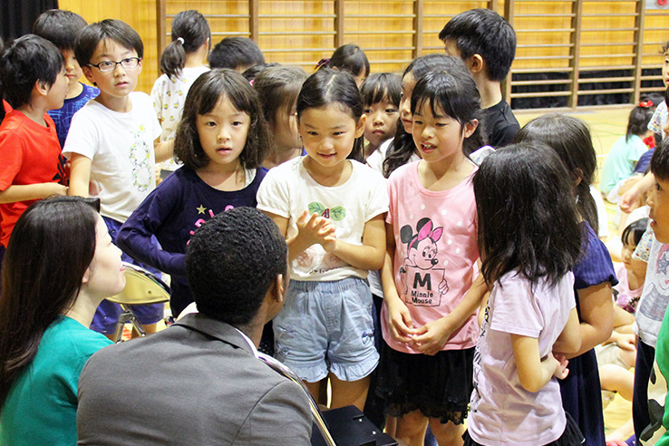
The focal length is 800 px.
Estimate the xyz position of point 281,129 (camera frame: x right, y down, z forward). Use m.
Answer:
(-0.16, -0.28, 2.44)

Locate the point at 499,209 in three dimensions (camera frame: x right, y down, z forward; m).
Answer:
(0.33, -0.03, 1.61)

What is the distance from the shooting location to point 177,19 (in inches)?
154

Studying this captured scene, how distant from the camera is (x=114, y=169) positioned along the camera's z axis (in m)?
2.69

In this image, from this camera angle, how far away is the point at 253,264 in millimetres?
1232

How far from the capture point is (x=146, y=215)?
2138mm

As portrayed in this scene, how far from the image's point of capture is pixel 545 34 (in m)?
10.3

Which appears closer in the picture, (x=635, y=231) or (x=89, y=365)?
(x=89, y=365)

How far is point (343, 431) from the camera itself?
1458 mm

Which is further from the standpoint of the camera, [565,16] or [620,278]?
[565,16]

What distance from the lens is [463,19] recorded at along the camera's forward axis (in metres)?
2.51

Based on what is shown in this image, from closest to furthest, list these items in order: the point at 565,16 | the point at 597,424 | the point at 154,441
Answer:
1. the point at 154,441
2. the point at 597,424
3. the point at 565,16

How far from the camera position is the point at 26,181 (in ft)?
8.63

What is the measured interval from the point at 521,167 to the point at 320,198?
2.00 feet

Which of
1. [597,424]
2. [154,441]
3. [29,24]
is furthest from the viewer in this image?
[29,24]

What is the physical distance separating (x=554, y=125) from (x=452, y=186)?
30 cm

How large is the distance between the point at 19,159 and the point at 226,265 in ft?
5.24

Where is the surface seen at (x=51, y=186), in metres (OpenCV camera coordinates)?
(-0.89, -0.11, 2.59)

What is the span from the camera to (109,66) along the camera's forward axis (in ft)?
8.92

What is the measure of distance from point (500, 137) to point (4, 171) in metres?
1.52

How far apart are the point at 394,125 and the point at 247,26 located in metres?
6.54

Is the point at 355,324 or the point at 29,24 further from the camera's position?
the point at 29,24

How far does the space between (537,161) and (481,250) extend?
251mm
